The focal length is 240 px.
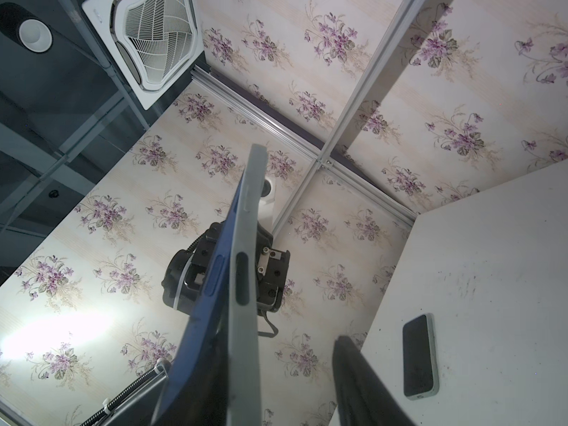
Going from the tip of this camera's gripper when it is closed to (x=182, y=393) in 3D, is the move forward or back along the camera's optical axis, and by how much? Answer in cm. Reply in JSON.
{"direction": "back", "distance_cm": 3.0}

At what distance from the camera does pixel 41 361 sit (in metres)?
0.62

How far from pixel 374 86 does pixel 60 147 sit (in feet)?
9.00

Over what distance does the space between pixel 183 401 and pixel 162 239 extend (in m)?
0.77

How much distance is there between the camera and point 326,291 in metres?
0.78

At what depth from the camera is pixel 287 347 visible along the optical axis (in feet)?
2.38

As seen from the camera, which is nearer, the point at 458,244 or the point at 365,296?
the point at 458,244

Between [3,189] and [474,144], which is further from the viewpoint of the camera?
[3,189]

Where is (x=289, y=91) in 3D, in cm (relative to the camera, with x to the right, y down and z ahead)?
(2.0, -37.8, 79.5)

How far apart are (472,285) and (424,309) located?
11.9 centimetres

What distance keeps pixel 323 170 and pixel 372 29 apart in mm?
433

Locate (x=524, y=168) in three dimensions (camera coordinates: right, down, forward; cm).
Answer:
(51.2, -8.9, 51.6)

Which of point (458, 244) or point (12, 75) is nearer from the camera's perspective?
point (458, 244)

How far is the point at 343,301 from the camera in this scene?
78.3 cm

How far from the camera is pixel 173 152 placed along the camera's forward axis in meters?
0.82

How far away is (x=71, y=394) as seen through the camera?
24.11 inches

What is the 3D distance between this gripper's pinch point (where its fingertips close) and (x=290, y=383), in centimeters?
73.4

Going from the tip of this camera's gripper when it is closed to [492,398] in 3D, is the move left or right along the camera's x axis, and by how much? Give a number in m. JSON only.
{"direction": "right", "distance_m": 0.292}

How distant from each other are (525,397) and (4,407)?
105.4cm

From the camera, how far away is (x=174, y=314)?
0.70 m

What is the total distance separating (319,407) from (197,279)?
2.181 ft

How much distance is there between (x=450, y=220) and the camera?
2.116 ft

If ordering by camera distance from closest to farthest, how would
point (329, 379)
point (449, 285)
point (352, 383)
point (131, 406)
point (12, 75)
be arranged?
1. point (352, 383)
2. point (131, 406)
3. point (449, 285)
4. point (329, 379)
5. point (12, 75)

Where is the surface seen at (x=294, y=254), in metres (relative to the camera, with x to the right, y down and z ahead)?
(0.035, 0.128, 0.800)

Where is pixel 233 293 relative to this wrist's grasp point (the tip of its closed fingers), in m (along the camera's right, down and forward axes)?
(-0.017, -0.020, -0.002)

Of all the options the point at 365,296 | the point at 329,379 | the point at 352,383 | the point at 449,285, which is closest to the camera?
the point at 352,383

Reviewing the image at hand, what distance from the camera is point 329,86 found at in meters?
0.69
